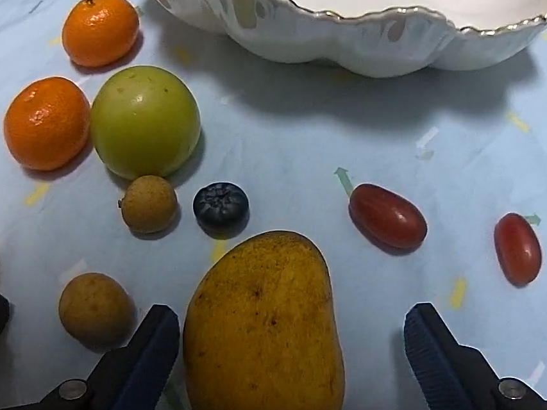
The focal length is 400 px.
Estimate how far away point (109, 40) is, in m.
0.19
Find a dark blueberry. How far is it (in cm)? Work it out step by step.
Location: (221, 205)
Edges: (196, 218), (245, 195)
Span in pixels = √((245 - 196)² + (218 - 195)²) = 54 px
Actual span ≈ 2.1 cm
Distance from the camera = focal length × actual span / span in pixels = 400 × 2.1 / 54 = 15.6 cm
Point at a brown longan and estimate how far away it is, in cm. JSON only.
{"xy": [97, 307], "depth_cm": 11.9}
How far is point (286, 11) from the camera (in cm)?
13.5
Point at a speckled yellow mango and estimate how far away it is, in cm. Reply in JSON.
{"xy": [266, 348], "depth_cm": 10.2}
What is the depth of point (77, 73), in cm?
20.4
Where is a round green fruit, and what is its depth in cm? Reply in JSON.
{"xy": [147, 120], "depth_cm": 14.2}
